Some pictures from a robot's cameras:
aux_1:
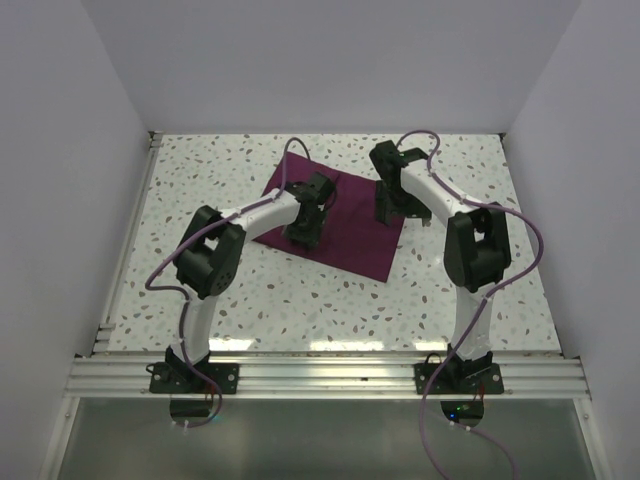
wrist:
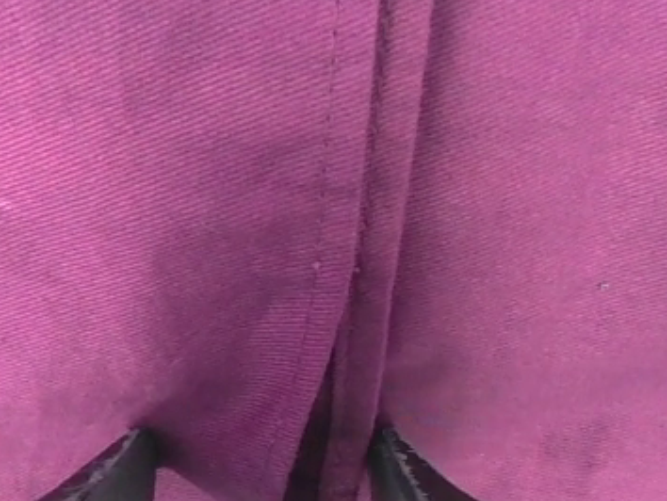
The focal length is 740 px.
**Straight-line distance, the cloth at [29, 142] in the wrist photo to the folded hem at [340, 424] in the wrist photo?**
69 millimeters

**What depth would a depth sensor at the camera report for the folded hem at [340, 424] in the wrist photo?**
129 millimeters

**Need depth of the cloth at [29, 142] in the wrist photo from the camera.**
105 millimeters

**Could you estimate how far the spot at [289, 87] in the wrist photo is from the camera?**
101 millimeters

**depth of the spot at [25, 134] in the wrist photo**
105 millimeters

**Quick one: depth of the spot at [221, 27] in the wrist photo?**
98 millimeters

